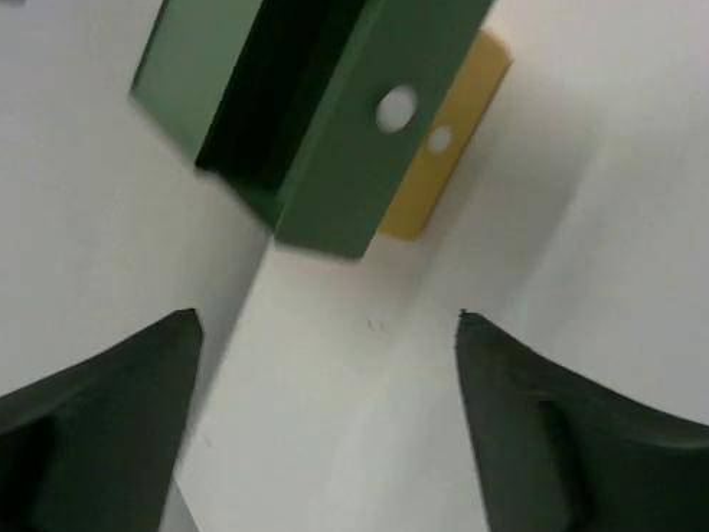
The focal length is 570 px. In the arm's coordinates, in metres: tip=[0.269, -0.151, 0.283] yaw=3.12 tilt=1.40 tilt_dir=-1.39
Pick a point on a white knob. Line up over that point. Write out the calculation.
White knob: at (398, 105)
Where the gripper would land: (705, 416)
Offset right in the image ≈ -0.050 m
Offset up in the image ≈ 0.152 m
Image right, in the arm's axes = (cos(yaw), sin(yaw)) = (cos(3.12), sin(3.12)) = (-1.000, 0.022)
Image up, in the arm's axes = (-sin(yaw), cos(yaw)) = (-0.022, -1.000)
Move = offset right × image right + offset up × image up = -0.050 × (-1.000, 0.022) + 0.152 × (-0.022, -1.000) = (0.047, -0.153) m
New position = tip + move = (0.269, -0.151) + (0.047, -0.153) = (0.316, -0.304) m
Length of the move = √(0.047² + (-0.153)²) = 0.160 m
Already lined up (within 0.02 m)? 0.160 ≥ 0.02, so no
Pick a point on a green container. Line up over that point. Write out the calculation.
Green container: at (290, 28)
Where the gripper would land: (705, 416)
Offset right in the image ≈ -0.121 m
Offset up in the image ≈ 0.249 m
Image right, in the arm's axes = (cos(yaw), sin(yaw)) = (cos(3.12), sin(3.12)) = (-1.000, 0.022)
Image up, in the arm's axes = (-sin(yaw), cos(yaw)) = (-0.022, -1.000)
Move = offset right × image right + offset up × image up = -0.121 × (-1.000, 0.022) + 0.249 × (-0.022, -1.000) = (0.116, -0.252) m
New position = tip + move = (0.269, -0.151) + (0.116, -0.252) = (0.385, -0.403) m
Length of the move = √(0.116² + (-0.252)²) = 0.277 m
Already lined up (within 0.02 m)? 0.277 ≥ 0.02, so no
